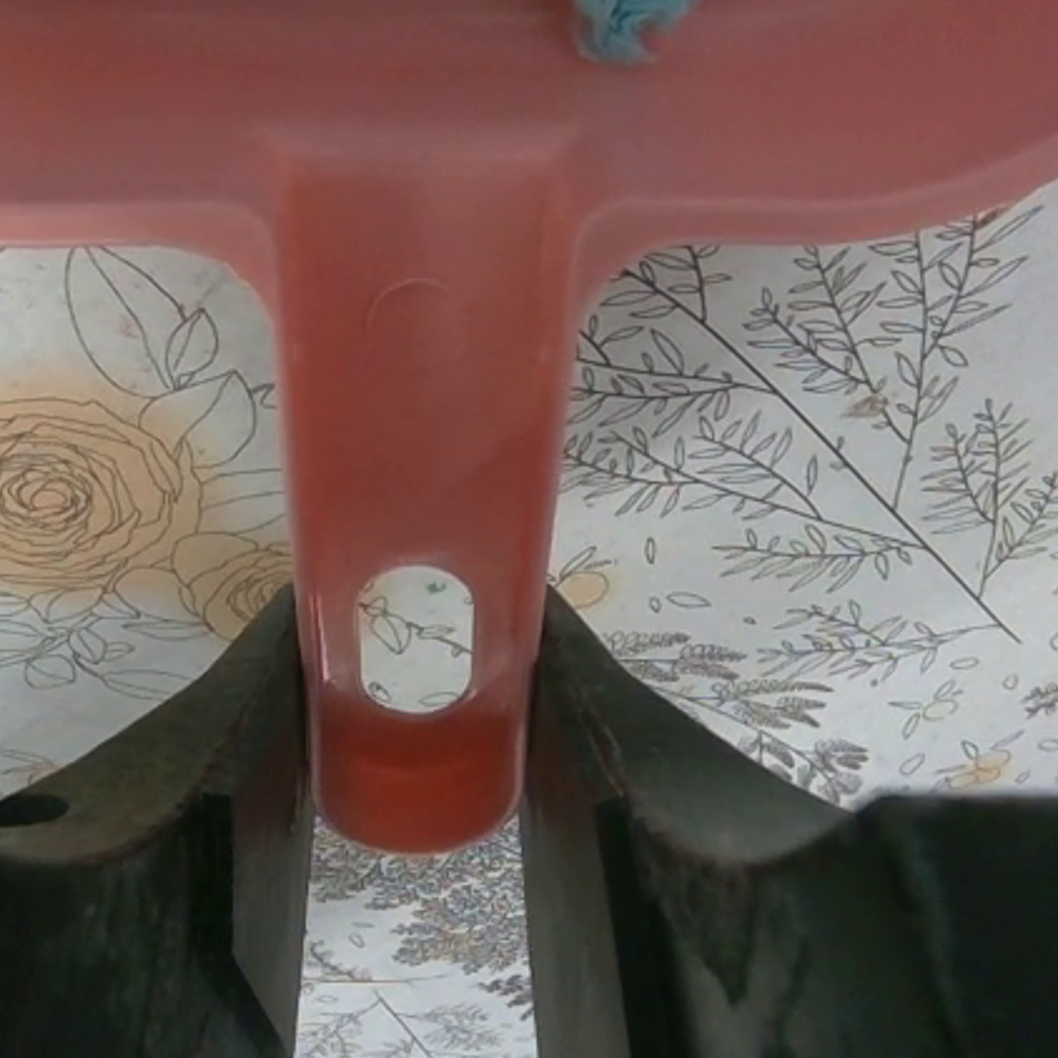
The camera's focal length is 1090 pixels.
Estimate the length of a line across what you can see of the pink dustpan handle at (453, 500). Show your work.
Actual size ≈ 2.5 cm
Endpoints: (292, 500), (552, 500)
Size in the image = 552 - 292 = 260 px
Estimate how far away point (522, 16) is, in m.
0.09
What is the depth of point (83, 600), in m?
0.17
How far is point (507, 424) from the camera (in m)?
0.10
